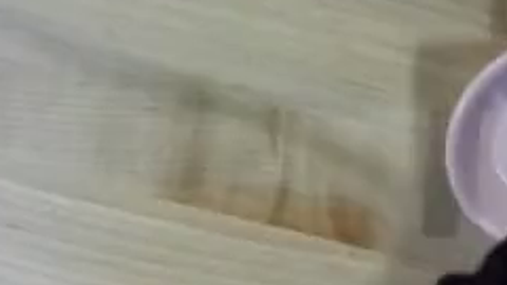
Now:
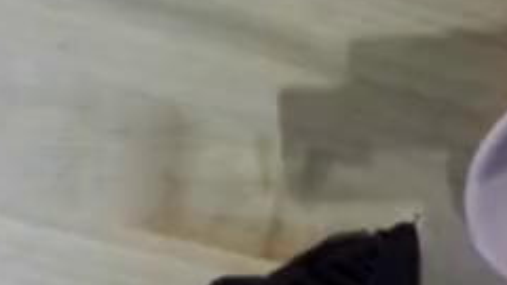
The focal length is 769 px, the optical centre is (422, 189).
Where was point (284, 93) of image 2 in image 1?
[290, 70]
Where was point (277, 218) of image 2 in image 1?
[285, 186]
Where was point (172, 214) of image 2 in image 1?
[193, 185]
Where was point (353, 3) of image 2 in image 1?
out of view
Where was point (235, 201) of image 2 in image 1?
[248, 171]
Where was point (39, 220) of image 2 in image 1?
[76, 194]
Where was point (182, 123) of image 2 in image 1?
[204, 99]
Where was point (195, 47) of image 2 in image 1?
[216, 30]
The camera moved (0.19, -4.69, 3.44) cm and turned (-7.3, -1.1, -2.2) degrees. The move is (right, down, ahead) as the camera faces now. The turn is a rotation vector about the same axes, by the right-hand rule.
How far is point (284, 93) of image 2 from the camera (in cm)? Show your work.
In image 1: (290, 70)
Lens distortion: small
Without the rotation = (290, 70) rotated by (7.3, 1.1, 2.2) degrees = (308, -37)
Parallax in y = -37 - 93 = -130 px
Pixels from centre = -37 - 189 = -226 px
Depth = (focal length * move down - pixels from centre * move ahead) / parallax = (769 * (-4.69) - (-226) * 3.44) / (-130) = (-3606.61 - (-777.44)) / (-130) = -2829.17 / (-130) = 21.8 cm
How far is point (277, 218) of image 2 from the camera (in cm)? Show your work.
In image 1: (285, 186)
Lens distortion: small
Without the rotation = (285, 186) rotated by (7.3, 1.1, 2.2) degrees = (301, 83)
Parallax in y = 83 - 218 = -135 px
Pixels from centre = 83 - 189 = -106 px
Depth = (focal length * move down - pixels from centre * move ahead) / parallax = (769 * (-4.69) - (-106) * 3.44) / (-135) = (-3606.61 - (-364.64)) / (-135) = -3241.97 / (-135) = 24.0 cm
